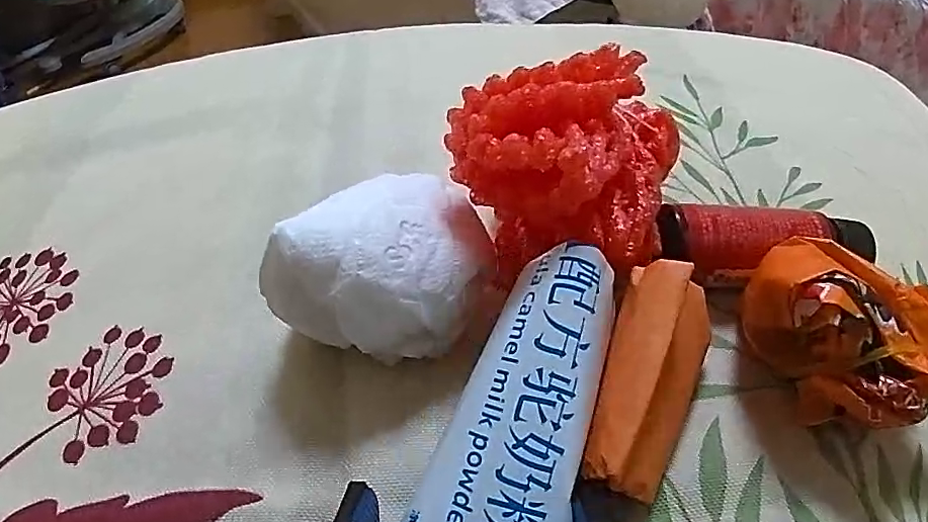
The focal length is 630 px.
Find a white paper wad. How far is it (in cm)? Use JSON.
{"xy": [367, 280], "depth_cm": 12.3}
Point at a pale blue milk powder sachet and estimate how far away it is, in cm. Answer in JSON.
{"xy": [505, 472], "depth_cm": 11.0}
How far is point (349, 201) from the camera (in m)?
0.130
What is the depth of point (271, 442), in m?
0.137
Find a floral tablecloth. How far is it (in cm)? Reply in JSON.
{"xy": [85, 259], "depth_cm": 17.9}
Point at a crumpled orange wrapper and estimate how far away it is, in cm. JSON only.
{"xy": [855, 330], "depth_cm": 11.5}
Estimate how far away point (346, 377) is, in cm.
14.8
